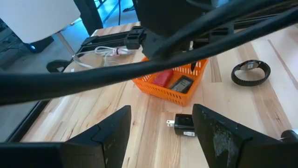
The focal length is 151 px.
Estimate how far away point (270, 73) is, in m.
0.299
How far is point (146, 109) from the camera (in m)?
0.344
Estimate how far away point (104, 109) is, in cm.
37.8
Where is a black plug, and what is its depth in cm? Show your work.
Position in the image: (183, 125)
Endpoints: (181, 113), (181, 134)
Apparent size = 134 - 113 = 21 px
Actual size ≈ 3.6 cm
Depth = focal length · actual size / apparent size = 151 · 3.6 / 21 = 25.9 cm
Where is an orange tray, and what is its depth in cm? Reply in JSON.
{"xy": [168, 91], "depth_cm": 29.5}
